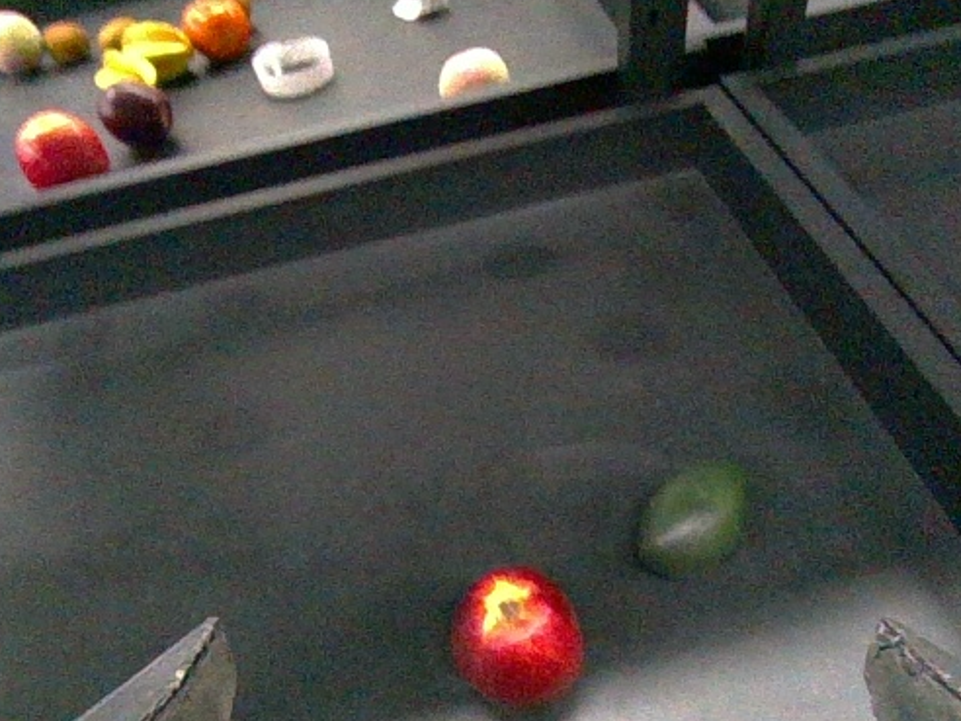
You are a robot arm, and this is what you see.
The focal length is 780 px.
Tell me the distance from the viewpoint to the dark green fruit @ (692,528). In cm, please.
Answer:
46.5 cm
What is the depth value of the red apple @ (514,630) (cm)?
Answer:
41.7 cm
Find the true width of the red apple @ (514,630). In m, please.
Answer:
0.072 m
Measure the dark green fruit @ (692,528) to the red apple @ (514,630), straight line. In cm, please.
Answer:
12.9 cm
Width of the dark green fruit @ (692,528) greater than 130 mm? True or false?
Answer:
false
